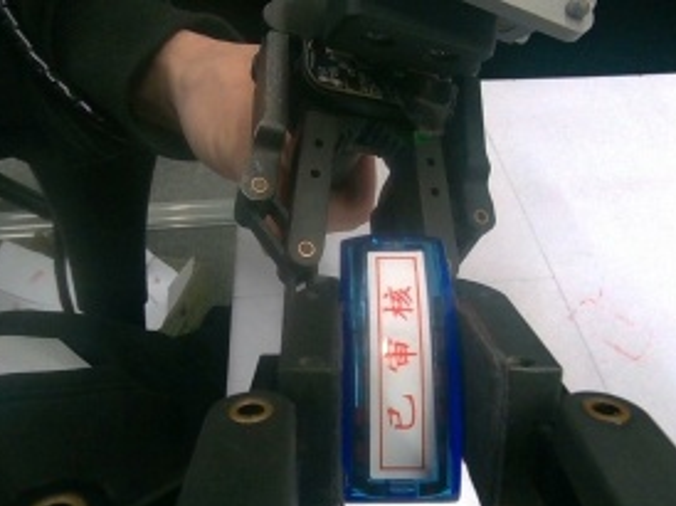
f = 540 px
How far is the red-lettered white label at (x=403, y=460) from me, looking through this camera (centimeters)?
Approximately 9.1 centimeters.
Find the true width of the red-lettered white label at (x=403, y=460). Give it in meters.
Best guess: 0.010 meters.
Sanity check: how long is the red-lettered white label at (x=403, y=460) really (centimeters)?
Roughly 4.2 centimeters.
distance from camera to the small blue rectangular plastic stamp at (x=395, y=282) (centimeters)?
That's 10.3 centimeters.
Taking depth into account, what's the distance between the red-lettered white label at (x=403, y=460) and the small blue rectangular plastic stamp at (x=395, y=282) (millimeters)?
About 33 millimeters.
